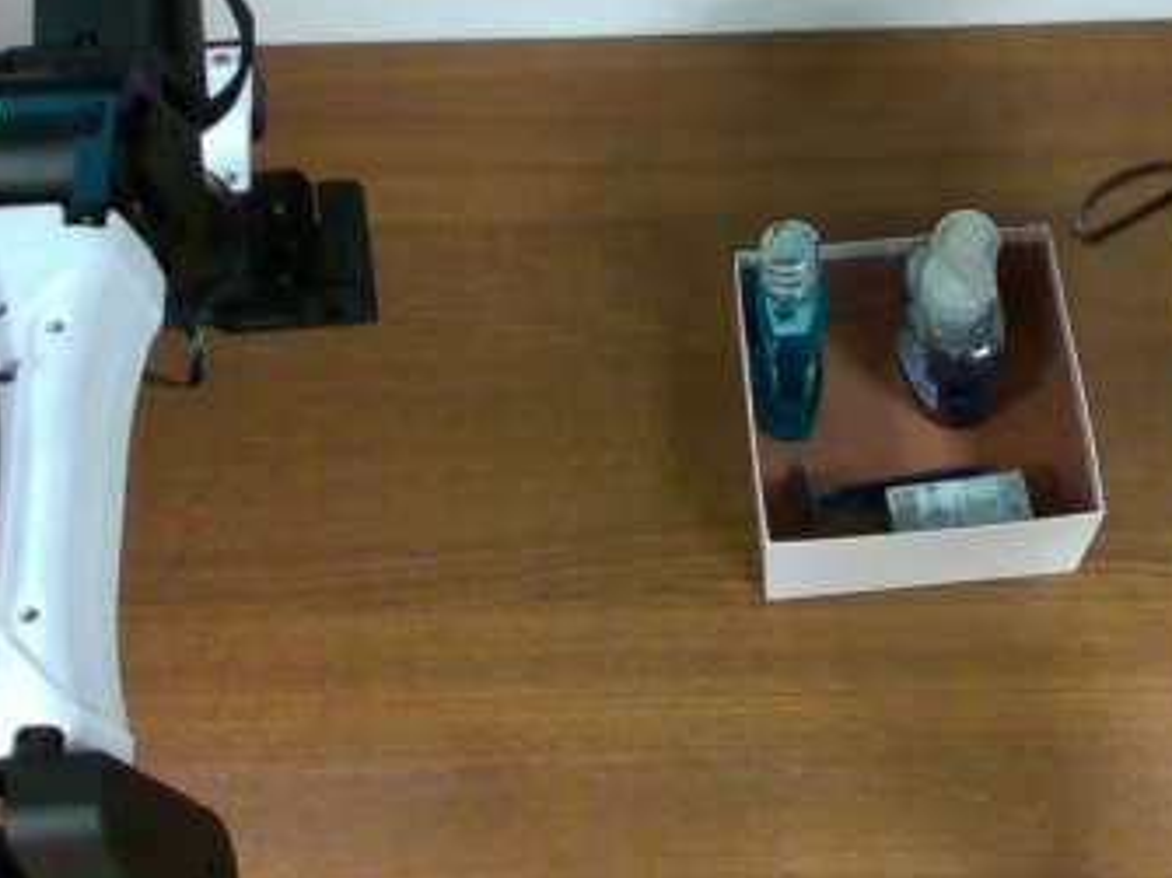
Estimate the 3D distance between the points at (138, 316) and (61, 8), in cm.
13.7
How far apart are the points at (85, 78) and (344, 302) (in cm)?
20.3
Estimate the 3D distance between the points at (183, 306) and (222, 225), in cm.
5.1
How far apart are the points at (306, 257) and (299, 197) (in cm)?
2.7
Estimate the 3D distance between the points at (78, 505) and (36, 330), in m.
0.057
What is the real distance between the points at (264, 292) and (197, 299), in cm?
4.0
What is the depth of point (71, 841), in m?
0.435
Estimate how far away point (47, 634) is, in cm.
45.7
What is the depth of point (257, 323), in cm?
70.6
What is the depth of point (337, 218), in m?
0.731
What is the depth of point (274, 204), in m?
0.703
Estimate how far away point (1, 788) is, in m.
0.472
